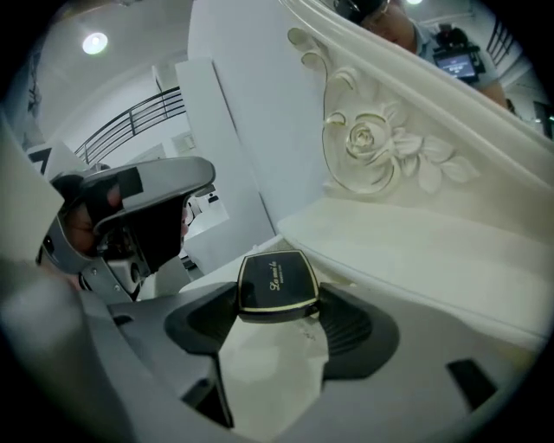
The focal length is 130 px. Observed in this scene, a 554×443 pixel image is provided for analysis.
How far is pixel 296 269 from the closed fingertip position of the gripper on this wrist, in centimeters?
2.7

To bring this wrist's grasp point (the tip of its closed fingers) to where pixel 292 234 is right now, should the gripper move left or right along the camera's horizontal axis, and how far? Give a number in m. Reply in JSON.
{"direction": "right", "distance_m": 0.029}

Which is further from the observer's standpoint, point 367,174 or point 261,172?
point 261,172

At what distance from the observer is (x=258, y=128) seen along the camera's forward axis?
1.577 ft

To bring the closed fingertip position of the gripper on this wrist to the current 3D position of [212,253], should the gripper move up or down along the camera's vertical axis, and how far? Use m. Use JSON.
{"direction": "down", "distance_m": 0.170}

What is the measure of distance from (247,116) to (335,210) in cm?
60.3

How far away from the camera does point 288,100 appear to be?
0.898ft

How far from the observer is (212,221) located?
2.850 feet

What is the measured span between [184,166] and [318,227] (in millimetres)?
168

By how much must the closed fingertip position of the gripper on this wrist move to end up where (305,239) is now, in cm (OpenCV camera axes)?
(4.4, -2.6, 5.7)

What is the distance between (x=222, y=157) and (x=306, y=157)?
1.971 feet

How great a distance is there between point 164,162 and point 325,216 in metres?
0.204

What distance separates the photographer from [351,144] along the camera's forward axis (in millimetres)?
146

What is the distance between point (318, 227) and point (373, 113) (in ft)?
0.536

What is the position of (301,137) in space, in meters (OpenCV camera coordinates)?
(0.065, -0.215, 0.310)

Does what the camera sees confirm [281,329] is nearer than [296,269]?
No

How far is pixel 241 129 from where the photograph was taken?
639 millimetres

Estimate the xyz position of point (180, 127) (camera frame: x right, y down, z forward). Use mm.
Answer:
(-2339, -2199, 2347)

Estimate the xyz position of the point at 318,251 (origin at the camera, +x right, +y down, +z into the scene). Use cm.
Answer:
(4.4, 3.6, 13.5)

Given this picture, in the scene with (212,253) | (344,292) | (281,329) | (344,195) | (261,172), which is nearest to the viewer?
(344,292)

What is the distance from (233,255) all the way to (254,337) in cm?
76.0

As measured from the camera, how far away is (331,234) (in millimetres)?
152

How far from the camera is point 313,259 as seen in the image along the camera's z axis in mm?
138

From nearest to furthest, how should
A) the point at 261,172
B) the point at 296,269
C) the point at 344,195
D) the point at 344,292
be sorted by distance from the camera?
1. the point at 344,292
2. the point at 296,269
3. the point at 344,195
4. the point at 261,172

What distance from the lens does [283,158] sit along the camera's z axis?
437mm

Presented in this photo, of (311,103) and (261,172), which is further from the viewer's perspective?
(261,172)

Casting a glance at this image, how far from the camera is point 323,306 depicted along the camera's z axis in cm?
7.8
